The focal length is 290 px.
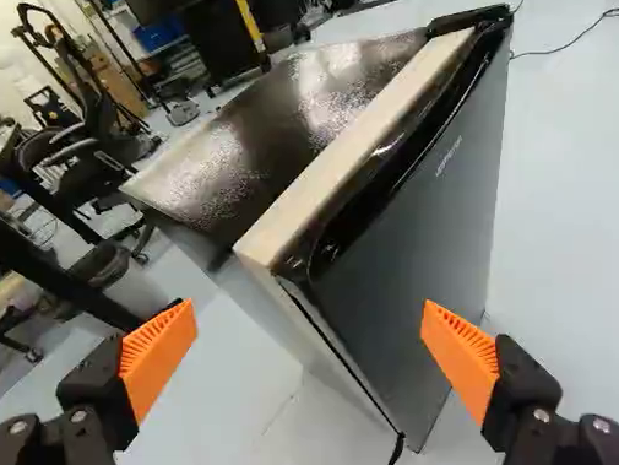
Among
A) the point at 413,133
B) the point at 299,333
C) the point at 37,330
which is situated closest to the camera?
the point at 413,133

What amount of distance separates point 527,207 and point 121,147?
1846 millimetres

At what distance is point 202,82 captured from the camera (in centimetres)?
432.1

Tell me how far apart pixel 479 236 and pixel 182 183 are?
53.1cm

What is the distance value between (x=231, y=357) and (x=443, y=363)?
43.23 inches

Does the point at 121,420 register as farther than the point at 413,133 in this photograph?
No

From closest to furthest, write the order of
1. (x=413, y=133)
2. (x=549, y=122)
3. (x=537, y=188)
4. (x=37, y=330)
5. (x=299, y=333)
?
(x=413, y=133)
(x=299, y=333)
(x=537, y=188)
(x=549, y=122)
(x=37, y=330)

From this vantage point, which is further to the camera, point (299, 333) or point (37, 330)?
point (37, 330)

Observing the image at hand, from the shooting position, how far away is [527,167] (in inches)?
48.39

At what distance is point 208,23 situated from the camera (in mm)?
3572

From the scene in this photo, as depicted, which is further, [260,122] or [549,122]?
[549,122]

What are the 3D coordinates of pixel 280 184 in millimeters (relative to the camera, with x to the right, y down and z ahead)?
(-30, -49, 305)

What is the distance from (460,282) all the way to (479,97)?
0.319 metres

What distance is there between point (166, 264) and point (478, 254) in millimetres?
1605

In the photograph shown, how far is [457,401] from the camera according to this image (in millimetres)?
760

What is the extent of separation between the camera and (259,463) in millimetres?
827

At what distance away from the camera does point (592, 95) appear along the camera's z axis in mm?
1404

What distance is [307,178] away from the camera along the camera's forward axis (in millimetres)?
290

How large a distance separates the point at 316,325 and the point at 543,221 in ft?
3.618

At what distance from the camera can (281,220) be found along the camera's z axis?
0.261 m

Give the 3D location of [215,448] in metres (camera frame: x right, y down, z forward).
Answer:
(-0.298, 0.683, 0.898)

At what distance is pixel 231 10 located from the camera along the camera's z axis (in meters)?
3.563

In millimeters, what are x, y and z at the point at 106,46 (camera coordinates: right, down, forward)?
(-2724, -2495, 3949)
